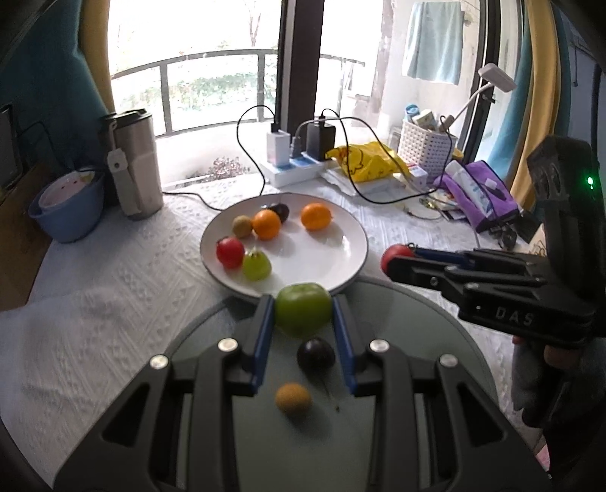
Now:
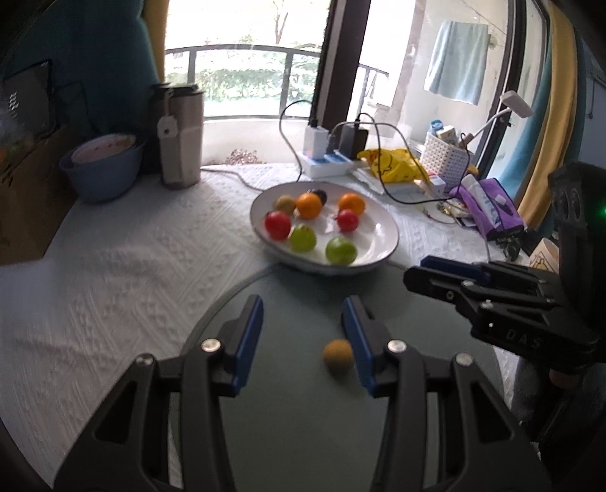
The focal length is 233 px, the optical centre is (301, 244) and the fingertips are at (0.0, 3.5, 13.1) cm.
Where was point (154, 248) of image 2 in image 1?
[117, 288]
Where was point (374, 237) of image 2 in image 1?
[340, 252]
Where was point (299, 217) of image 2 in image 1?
[257, 239]
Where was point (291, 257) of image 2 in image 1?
[240, 290]
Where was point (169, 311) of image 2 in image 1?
[132, 354]
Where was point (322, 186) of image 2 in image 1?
[284, 198]
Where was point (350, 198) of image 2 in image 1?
[313, 208]
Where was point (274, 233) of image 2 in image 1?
[225, 263]
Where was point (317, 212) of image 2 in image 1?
[276, 230]
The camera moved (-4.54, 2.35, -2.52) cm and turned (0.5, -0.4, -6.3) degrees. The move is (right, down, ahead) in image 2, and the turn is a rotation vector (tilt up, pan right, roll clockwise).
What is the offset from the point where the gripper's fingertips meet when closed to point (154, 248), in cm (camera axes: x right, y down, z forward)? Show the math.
Same point in image 1: (117, 288)
Lens distortion: too large to triangulate
Estimated depth ≈ 22.6 cm
Right of the camera ≈ -16.6 cm
Down from the camera ≈ 0.5 cm
From the fingertips = (right, down, depth) - fingertips = (-16.6, 0.5, 22.6) - (0.0, 3.5, 13.1) = (-16.6, -3.0, 9.5) cm
Between the fingers? no
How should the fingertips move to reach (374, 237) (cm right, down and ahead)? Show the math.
Same point in image 1: (340, 252)
Lens distortion: too large to triangulate
Estimated depth ≈ 28.4 cm
Right of the camera ≈ 9.2 cm
Down from the camera ≈ -0.9 cm
From the fingertips = (right, down, depth) - fingertips = (9.2, -0.9, 28.4) - (0.0, 3.5, 13.1) = (9.2, -4.4, 15.3) cm
Between the fingers? no
